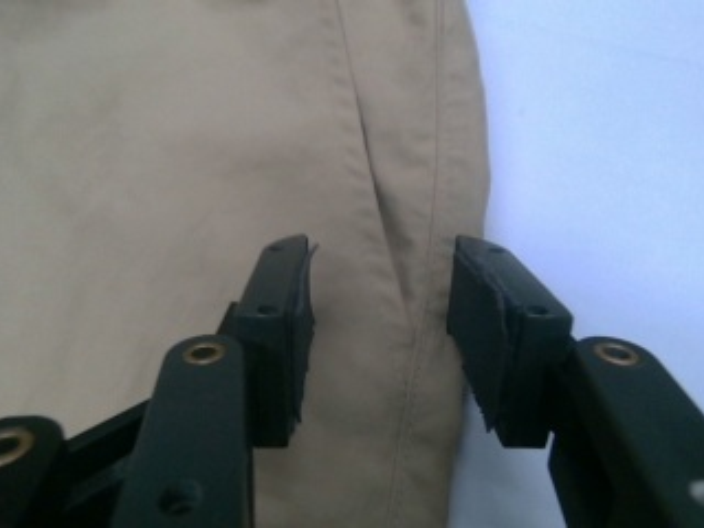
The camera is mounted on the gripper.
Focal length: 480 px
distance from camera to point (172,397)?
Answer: 6.2 cm
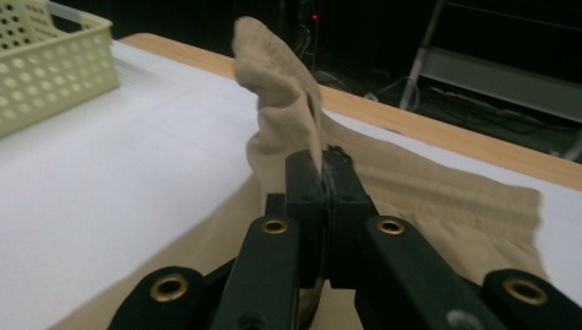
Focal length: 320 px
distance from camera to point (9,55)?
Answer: 30.9 cm
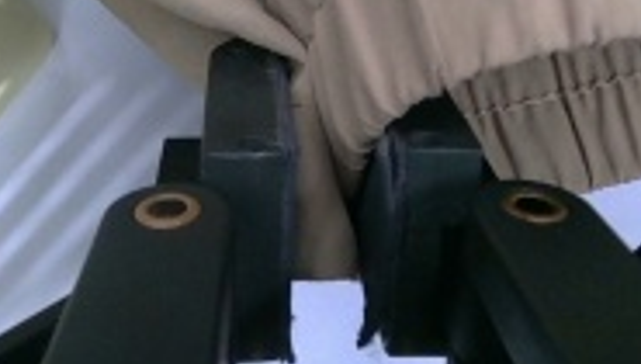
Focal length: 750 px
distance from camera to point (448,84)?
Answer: 8.8 cm
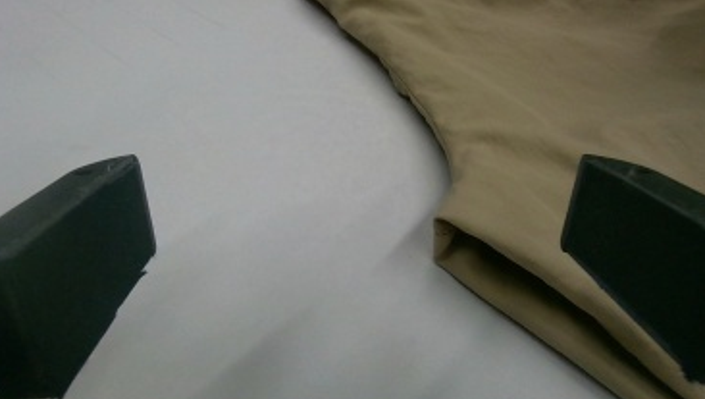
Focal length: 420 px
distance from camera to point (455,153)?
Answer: 16.7 cm
